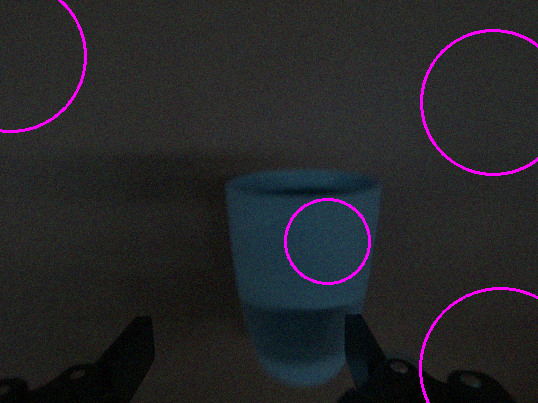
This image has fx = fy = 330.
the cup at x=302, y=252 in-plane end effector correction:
right 2 cm, then up 4 cm
